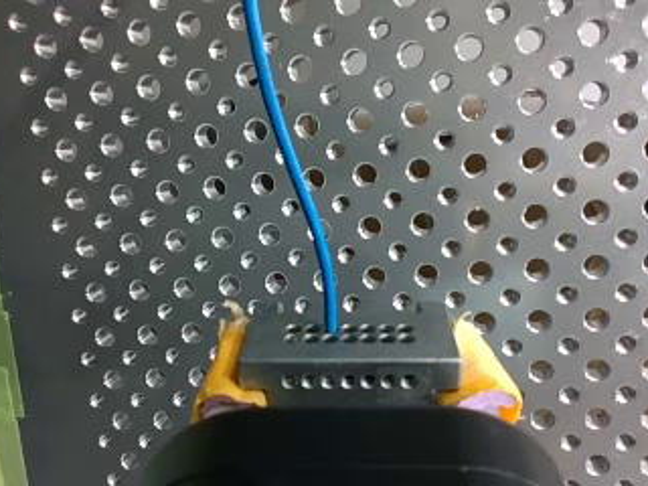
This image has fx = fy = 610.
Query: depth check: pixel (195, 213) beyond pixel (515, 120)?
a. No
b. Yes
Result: b. Yes
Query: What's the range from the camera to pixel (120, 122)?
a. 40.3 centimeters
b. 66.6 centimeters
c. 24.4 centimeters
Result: c. 24.4 centimeters
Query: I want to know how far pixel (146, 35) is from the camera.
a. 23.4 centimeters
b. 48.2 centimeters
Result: a. 23.4 centimeters
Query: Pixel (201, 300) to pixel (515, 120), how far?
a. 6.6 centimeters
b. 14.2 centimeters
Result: b. 14.2 centimeters
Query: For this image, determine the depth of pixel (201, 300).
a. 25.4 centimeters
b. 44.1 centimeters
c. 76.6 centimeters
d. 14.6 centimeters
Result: a. 25.4 centimeters
